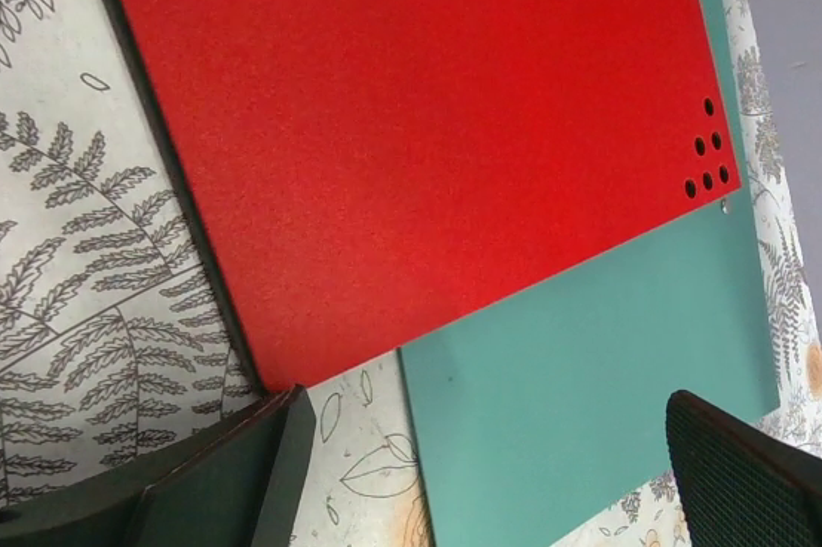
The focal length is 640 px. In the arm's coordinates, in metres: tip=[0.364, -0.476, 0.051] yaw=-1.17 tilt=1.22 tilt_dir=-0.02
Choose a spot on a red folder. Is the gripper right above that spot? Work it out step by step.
Red folder: at (444, 113)
Where the gripper would land: (383, 398)
Gap right in the picture ≈ 0.007 m
Gap up in the picture ≈ 0.081 m
Picture right, in the arm's axes = (cos(yaw), sin(yaw)) = (cos(-1.17), sin(-1.17)) = (0.390, -0.921)
Picture up, in the arm's axes = (-sin(yaw), cos(yaw)) = (0.921, 0.390)
Move = gap right · picture right + gap up · picture up = 0.007 · (0.390, -0.921) + 0.081 · (0.921, 0.390) = (0.077, 0.025) m
New position = tip + move = (0.364, -0.476) + (0.077, 0.025) = (0.441, -0.451) m
Length of the move = √(0.077² + 0.025²) = 0.081 m
Lined up (within 0.02 m)? 0.081 ≥ 0.02, so no
